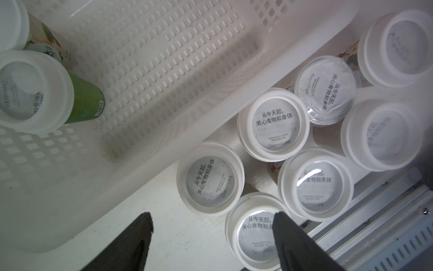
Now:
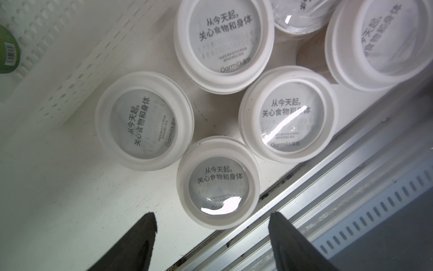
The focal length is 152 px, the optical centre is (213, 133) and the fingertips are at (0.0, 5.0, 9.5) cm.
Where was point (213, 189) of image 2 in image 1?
[254, 236]
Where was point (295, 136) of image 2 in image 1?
[320, 199]
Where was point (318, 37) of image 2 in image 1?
[333, 126]
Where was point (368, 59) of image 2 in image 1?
[370, 149]
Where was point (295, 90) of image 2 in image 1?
[320, 166]
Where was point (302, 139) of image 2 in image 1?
[325, 202]
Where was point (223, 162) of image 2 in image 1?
[264, 214]
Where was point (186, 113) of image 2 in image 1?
[241, 173]
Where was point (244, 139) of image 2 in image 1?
[282, 197]
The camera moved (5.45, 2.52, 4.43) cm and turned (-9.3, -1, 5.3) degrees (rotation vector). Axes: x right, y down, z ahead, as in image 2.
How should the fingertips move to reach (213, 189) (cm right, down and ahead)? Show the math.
Match in image 1: (254, 236)
Lens distortion: small
Without the rotation = (254, 236) rotated by (9.3, 1, -5.3) degrees = (261, 200)
Parallax in x = 261 − 213 = 48 px
Pixels from centre = 261 − 213 = 48 px
Depth = (focal length × move right − pixels from centre × move ahead) / parallax = (152 × 5.45 − 48 × 4.43) / 48 = (828.4 − 212.64) / 48 = 615.76 / 48 = 12.8 cm
Right of the camera ≈ 0.0 cm
Down from the camera ≈ 4.4 cm
From the fingertips = (right, down, depth) − fingertips = (0.0, 4.4, 12.8) − (0.0, 5.0, 9.5) = (0.0, -0.6, 3.3) cm
Between the fingers? no
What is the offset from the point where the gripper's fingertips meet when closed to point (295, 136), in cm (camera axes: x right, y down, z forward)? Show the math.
Match in image 1: (320, 199)
Lens distortion: small
Without the rotation = (320, 199) rotated by (9.3, 1, -5.3) degrees = (323, 162)
Parallax in x = 323 − 295 = 28 px
Pixels from centre = 323 − 213 = 110 px
Depth = (focal length × move right − pixels from centre × move ahead) / parallax = (152 × 5.45 − 110 × 4.43) / 28 = (828.4 − 487.3) / 28 = 341.1 / 28 = 12.2 cm
Right of the camera = (x − centre x) × depth / focal length = (295 − 213) × 12.2 / 152 = 6.6 cm
Down from the camera = (y − centre y) × depth / focal length = (136 − 133) × 12.2 / 152 = 0.2 cm
From the fingertips = (right, down, depth) − fingertips = (6.6, 0.2, 12.2) − (0.0, 5.0, 9.5) = (6.6, -4.8, 2.7) cm
Between the fingers? no
